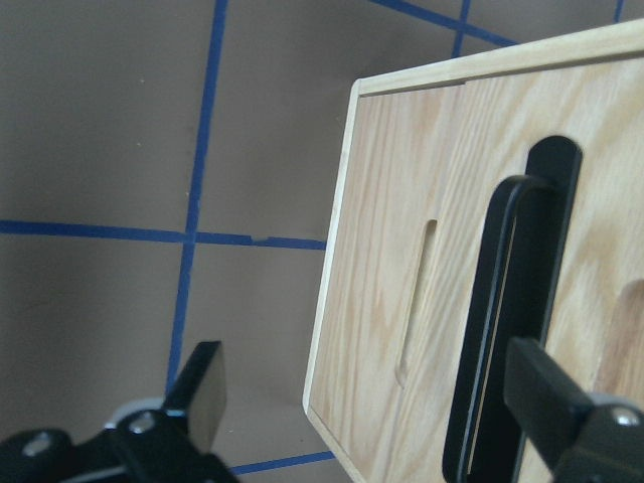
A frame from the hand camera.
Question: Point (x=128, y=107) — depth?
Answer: 0.361m

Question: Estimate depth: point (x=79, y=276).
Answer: 0.371m

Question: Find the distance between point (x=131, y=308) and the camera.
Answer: 0.393m

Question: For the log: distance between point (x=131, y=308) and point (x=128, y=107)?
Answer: 0.163m

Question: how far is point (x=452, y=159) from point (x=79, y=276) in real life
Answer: 0.295m

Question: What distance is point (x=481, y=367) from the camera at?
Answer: 0.223m

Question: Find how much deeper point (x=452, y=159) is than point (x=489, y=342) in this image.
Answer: 0.070m

